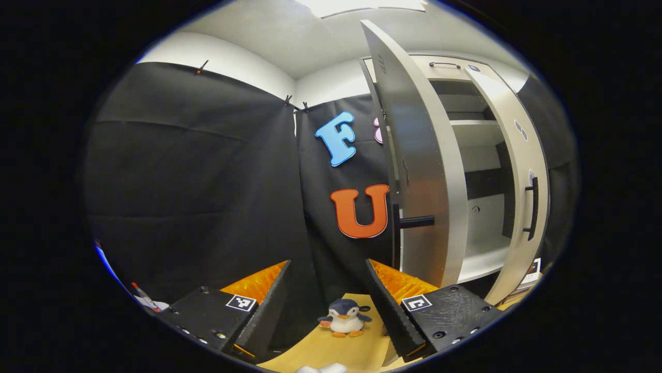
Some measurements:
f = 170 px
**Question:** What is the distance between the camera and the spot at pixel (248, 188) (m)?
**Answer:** 0.690 m.

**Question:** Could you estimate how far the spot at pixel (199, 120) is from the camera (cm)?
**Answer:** 45.3 cm.

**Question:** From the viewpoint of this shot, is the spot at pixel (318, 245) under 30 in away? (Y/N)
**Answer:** N.

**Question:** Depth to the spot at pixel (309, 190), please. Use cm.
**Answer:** 103.6 cm.

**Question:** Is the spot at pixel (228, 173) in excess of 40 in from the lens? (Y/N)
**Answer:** N.

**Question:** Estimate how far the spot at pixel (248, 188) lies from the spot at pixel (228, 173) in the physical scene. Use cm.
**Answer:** 12.8 cm.

